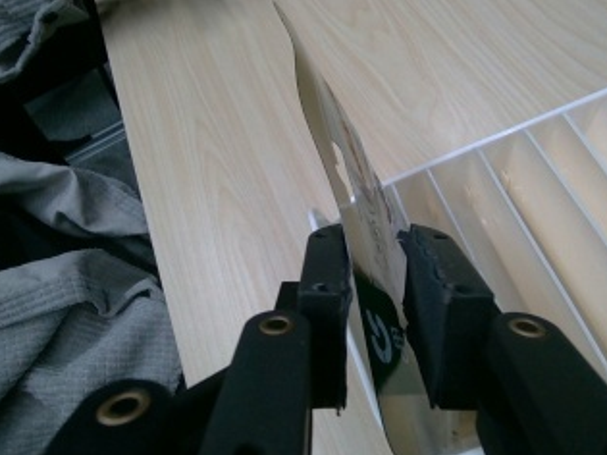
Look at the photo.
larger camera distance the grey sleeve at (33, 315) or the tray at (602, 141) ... The grey sleeve
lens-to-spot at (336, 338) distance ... 7.6 cm
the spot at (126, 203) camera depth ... 47.0 cm
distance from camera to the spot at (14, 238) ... 41.2 cm
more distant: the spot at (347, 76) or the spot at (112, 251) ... The spot at (112, 251)
